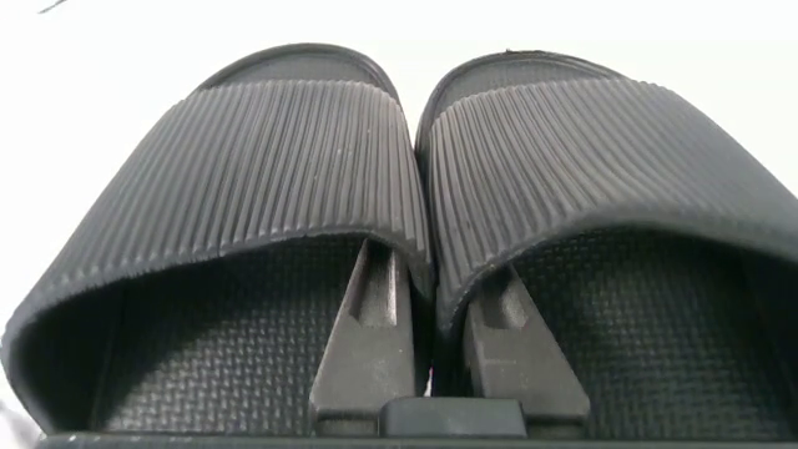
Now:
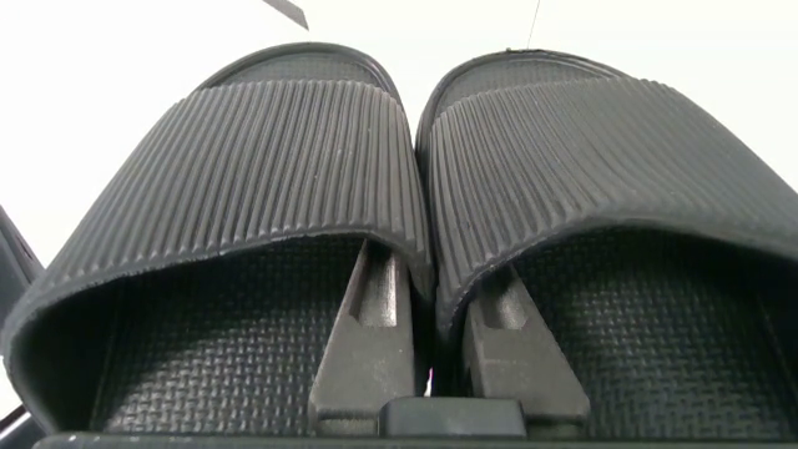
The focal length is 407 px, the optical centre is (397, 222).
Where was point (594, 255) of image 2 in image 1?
moved
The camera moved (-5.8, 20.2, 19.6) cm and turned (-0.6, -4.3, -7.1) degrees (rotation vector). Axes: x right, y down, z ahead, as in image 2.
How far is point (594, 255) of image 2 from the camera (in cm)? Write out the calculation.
Match in image 1: it moved, so can't triangulate
Estimated depth ≈ 10.0 cm
